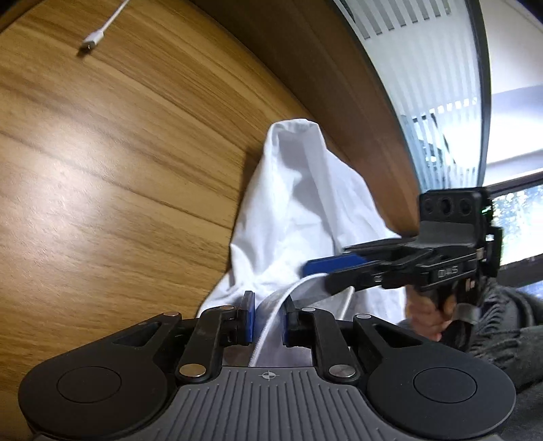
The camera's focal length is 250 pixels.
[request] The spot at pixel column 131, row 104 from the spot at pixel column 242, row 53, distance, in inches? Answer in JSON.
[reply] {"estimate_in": 8.2}
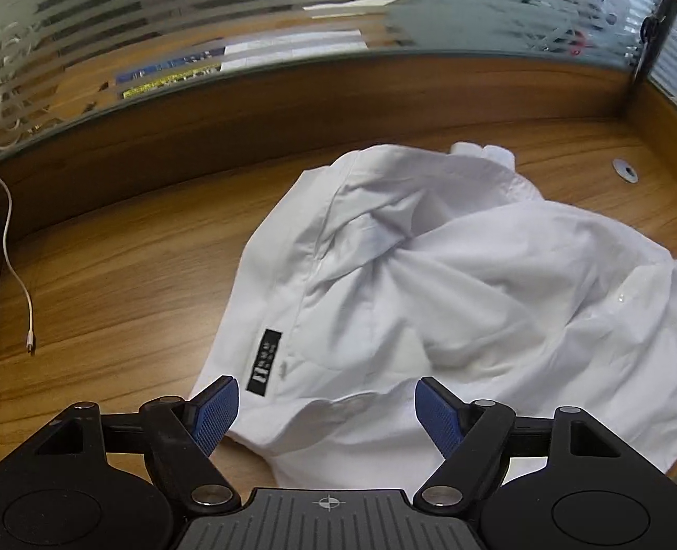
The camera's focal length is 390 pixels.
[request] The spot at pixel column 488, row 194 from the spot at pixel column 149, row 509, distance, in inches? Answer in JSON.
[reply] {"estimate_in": 16.0}
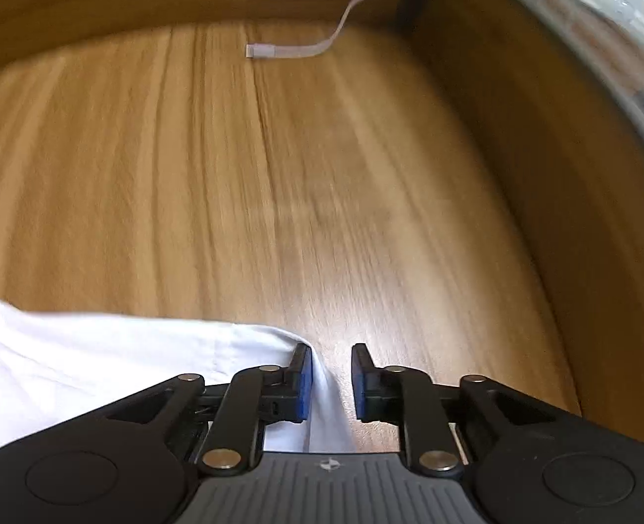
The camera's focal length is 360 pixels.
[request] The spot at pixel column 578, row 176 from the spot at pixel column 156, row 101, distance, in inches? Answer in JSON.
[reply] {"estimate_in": 12.9}
